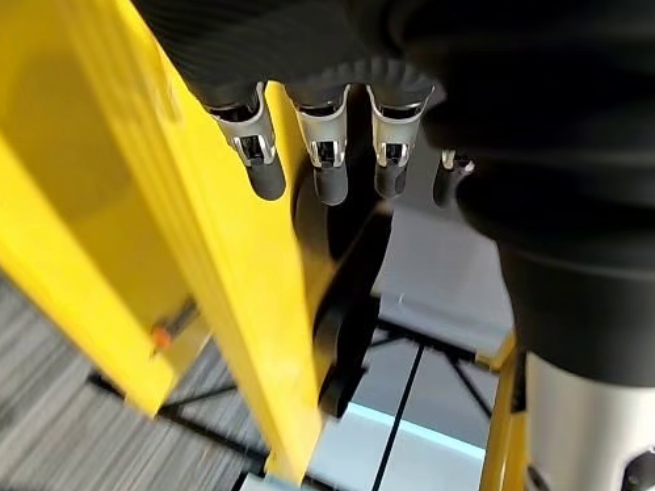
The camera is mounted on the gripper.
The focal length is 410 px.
Quick one: the surface at (528, 317) nearer the lens than the surface at (286, 299)? Yes or no?
Yes.
Find the distance between the surface at (298, 15) and the surface at (516, 315). Tell me briefly.
6.6 centimeters or so.
The surface at (516, 315) — depth? Answer in a sentence.
It's 6.4 centimeters away.
Estimate depth: the surface at (251, 281). Tell me briefly.
35.8 centimeters or so.
From where the camera stands, is the surface at (298, 15) or the surface at (620, 462) closer? Answer in a sentence.
The surface at (620, 462) is closer.
Determine the distance from the surface at (620, 462) to the surface at (251, 281). Tell me briefly.
32.1 centimeters
